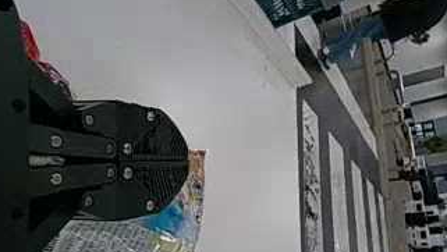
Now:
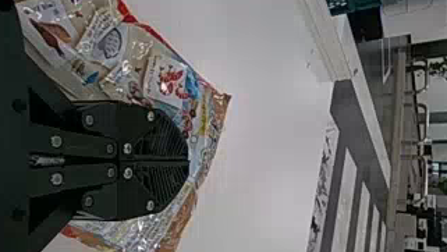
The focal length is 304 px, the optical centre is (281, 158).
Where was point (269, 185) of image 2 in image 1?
[248, 220]
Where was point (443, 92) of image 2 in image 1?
[411, 54]
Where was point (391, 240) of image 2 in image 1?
[390, 209]
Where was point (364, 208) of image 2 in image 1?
[357, 185]
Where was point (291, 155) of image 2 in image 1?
[266, 180]
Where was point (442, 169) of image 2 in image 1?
[425, 128]
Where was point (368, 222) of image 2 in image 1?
[364, 197]
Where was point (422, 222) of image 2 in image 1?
[416, 184]
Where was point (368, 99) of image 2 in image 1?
[340, 78]
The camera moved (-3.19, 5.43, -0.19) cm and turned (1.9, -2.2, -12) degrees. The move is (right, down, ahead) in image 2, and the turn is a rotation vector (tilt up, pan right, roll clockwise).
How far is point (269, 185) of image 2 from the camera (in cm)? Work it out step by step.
Same point in image 1: (248, 220)
Lens distortion: small
Corrected for the turn = (248, 220) rotated by (-1.9, 2.2, 12) degrees = (246, 223)
Shift in y = 223 - 185 = 38 px
Pixels from centre = 223 - 158 = 65 px
Depth = (focal length * move down - pixels from centre * move ahead) / shift = (304 * 5.43 - 65 * (-0.19)) / 38 = (1650.72 - (-12.35)) / 38 = 1663.07 / 38 = 43.8 cm
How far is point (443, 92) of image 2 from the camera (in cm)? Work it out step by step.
Same point in image 1: (411, 54)
Lens distortion: small
Corrected for the turn = (411, 54) rotated by (-1.9, 2.2, 12) degrees = (442, 94)
Shift in y = 94 - 92 = 2 px, too small to triangulate
Estimated depth: about 1135.3 cm
